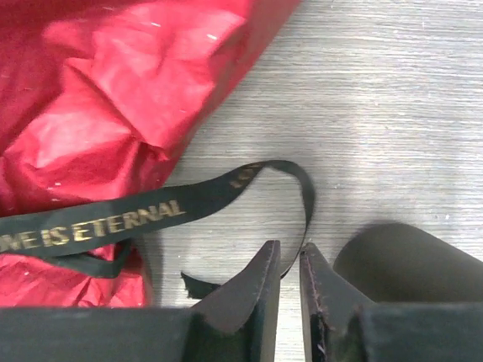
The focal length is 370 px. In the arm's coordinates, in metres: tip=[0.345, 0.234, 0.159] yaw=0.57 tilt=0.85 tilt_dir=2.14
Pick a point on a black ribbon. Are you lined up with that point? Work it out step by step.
Black ribbon: at (53, 236)
Where the gripper would land if it went straight down: (291, 224)
Error right in the image ≈ -0.126 m
Error up in the image ≈ 0.001 m
Image right, in the arm's axes = (cos(yaw), sin(yaw)) = (cos(0.57), sin(0.57)) = (0.842, 0.540)
Image up, in the arm's axes = (-sin(yaw), cos(yaw)) = (-0.540, 0.842)
Move = error right × image right + error up × image up = -0.126 × (0.842, 0.540) + 0.001 × (-0.540, 0.842) = (-0.107, -0.067) m
Target = tip + move = (0.345, 0.234) + (-0.107, -0.067) = (0.238, 0.167) m
Distance to move = √((-0.107)² + (-0.067)²) = 0.126 m
Lined up (within 0.02 m)? 0.126 ≥ 0.02, so no
